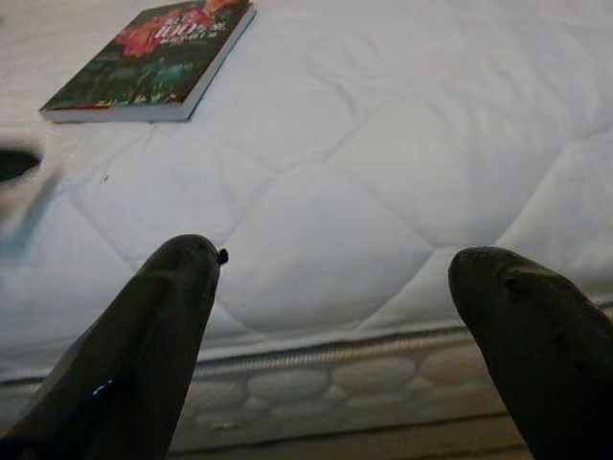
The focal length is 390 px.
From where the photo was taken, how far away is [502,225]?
0.790 feet

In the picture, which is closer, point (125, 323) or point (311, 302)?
point (125, 323)

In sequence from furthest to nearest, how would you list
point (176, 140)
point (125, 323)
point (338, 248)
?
point (176, 140)
point (338, 248)
point (125, 323)

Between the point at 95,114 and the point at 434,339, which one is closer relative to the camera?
the point at 434,339

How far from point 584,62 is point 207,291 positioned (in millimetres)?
313

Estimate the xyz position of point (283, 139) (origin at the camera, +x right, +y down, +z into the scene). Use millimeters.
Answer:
(-17, -63, 281)

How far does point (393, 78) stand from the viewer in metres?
0.300

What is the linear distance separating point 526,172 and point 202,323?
0.231m

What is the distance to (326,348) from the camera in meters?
0.275

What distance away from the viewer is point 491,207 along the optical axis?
0.242 m

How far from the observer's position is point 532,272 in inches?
3.02

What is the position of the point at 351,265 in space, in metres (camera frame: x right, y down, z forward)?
(0.028, 0.024, 0.247)

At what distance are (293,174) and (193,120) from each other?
0.106 meters

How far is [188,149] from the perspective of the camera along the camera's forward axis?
0.956ft

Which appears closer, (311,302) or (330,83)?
(311,302)

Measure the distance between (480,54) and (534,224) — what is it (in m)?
0.145

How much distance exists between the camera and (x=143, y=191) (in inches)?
10.91

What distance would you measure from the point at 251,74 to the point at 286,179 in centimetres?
12.9

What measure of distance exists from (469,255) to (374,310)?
0.552 ft

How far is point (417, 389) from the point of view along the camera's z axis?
1.081 feet

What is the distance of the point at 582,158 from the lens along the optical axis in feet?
0.796

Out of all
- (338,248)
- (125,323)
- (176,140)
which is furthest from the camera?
(176,140)

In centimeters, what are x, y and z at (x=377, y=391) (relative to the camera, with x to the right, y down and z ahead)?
(6.0, 13.9, 32.9)
